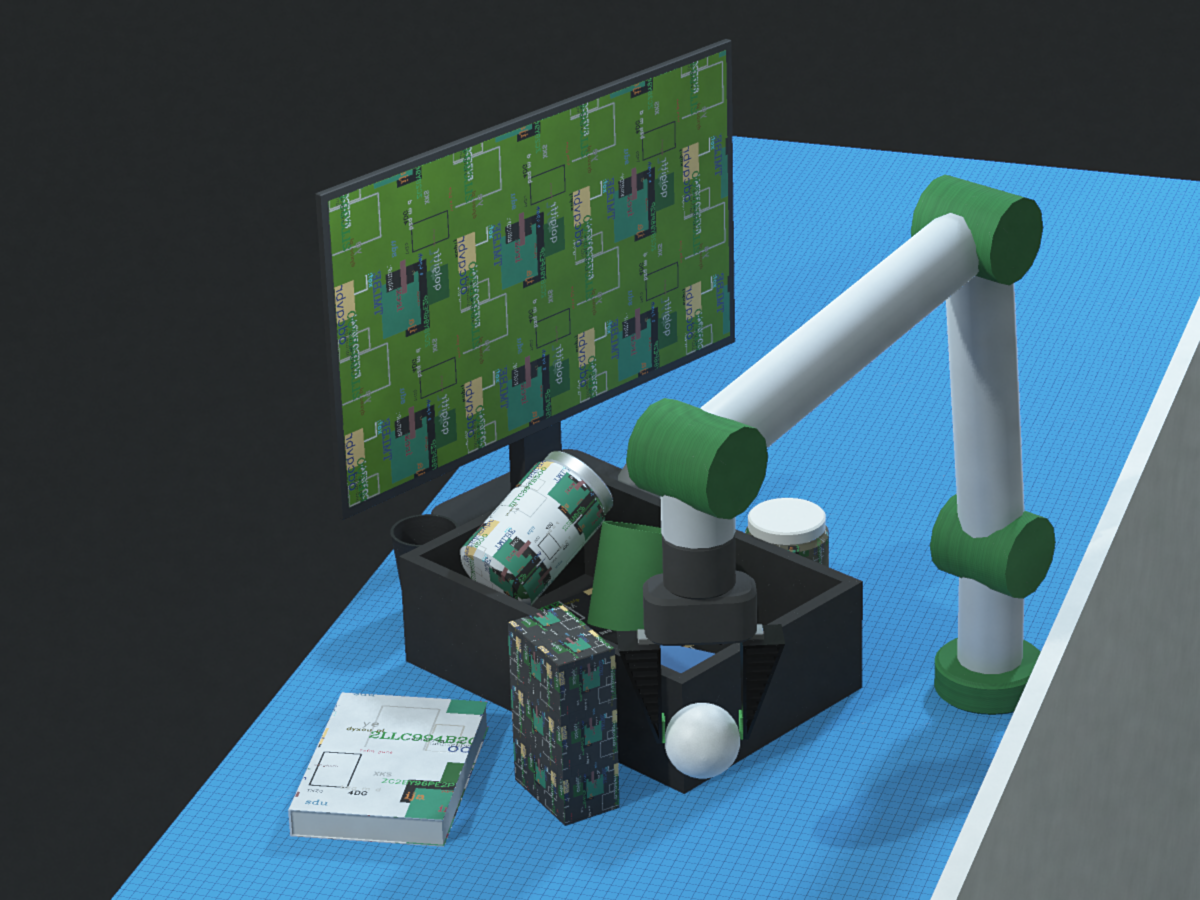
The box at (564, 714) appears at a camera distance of 3.24 meters.
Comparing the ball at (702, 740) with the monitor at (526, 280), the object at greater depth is the monitor.
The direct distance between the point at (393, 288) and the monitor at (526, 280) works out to 0.19 meters.
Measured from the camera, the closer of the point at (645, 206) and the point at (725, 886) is the point at (725, 886).
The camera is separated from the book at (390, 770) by 3.34 meters.
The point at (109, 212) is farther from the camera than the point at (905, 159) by 2.09 meters.
